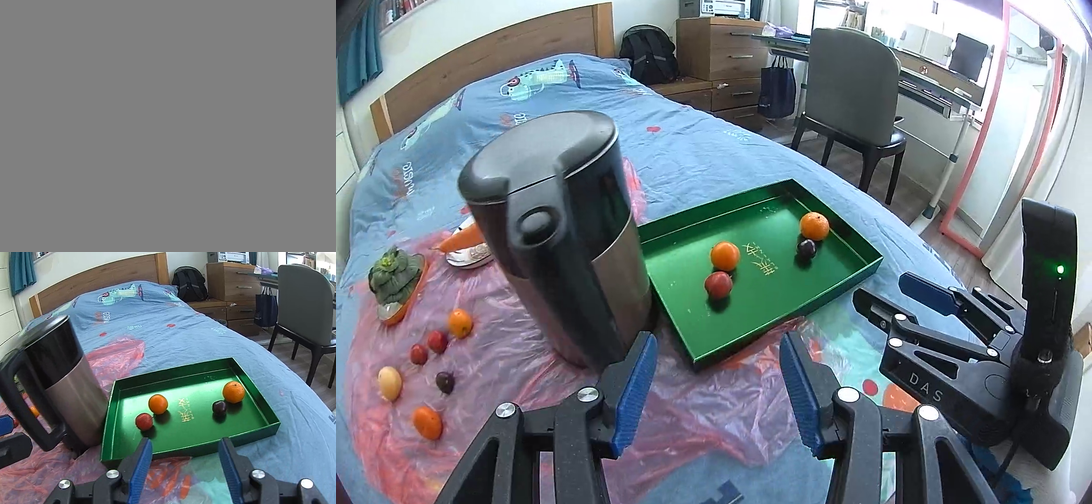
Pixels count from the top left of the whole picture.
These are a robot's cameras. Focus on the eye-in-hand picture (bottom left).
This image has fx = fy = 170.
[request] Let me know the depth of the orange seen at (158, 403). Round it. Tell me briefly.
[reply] Estimated at 32 cm.
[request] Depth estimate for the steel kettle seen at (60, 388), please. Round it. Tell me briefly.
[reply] The depth is 20 cm.
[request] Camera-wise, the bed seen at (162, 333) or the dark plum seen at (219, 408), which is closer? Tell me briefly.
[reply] That would be the dark plum.
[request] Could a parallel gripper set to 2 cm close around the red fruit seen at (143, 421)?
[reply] No.
